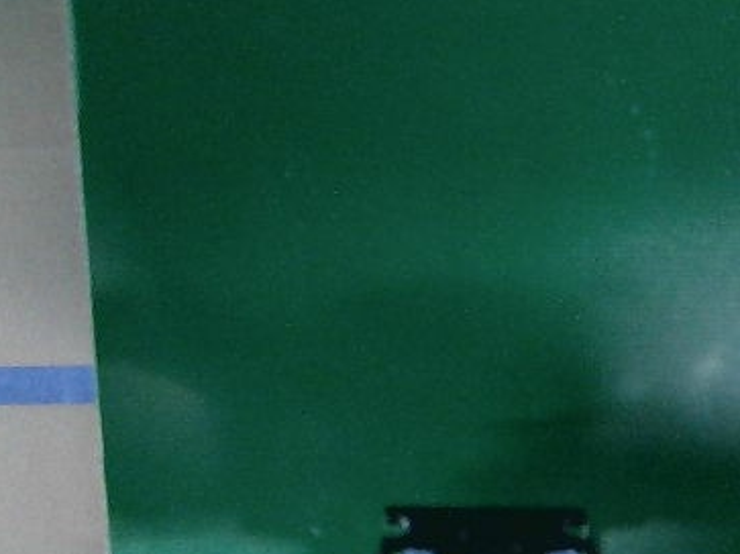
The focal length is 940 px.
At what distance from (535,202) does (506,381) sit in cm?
3.1

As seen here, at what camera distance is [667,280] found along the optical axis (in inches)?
6.21

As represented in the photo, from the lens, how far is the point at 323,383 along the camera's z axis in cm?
16.4

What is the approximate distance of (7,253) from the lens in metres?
0.24

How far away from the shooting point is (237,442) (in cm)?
16.7

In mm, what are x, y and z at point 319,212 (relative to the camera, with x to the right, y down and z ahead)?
(-8, -11, 160)

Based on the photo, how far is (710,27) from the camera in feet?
0.50

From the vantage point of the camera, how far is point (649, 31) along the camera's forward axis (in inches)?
5.98

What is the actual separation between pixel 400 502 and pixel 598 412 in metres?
0.04

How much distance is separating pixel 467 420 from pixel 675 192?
0.05m

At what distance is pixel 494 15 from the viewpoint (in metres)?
0.15

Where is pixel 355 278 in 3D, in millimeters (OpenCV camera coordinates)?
(-2, 0, 161)

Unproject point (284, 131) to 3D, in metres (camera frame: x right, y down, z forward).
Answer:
(-0.014, -0.024, 0.158)

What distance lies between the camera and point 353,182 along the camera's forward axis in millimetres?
159

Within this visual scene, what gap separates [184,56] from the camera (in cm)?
15.6

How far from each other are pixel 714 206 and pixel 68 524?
184 millimetres

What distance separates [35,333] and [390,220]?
0.405ft

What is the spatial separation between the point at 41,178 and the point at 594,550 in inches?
6.29
